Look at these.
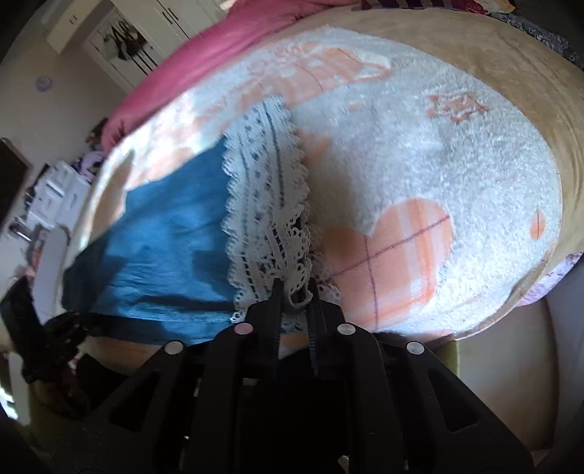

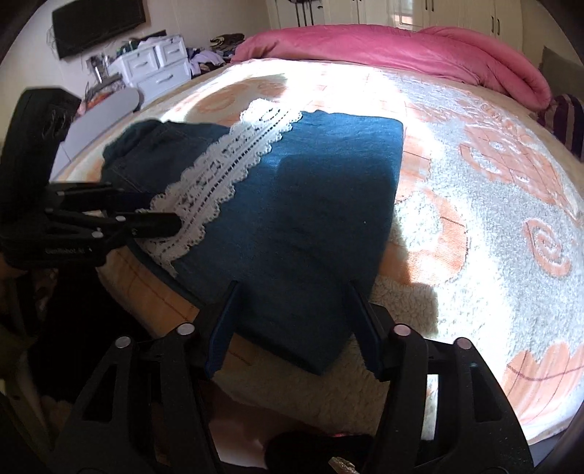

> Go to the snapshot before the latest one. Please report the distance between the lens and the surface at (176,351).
The surface at (176,351) sits about 62 mm away.
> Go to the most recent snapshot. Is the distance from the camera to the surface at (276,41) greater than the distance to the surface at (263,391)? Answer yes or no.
yes
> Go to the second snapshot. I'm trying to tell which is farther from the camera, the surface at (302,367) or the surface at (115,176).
The surface at (115,176), I'd say.
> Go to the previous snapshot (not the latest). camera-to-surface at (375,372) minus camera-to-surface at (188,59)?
-557 mm.
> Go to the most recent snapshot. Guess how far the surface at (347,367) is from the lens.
95 mm, roughly.
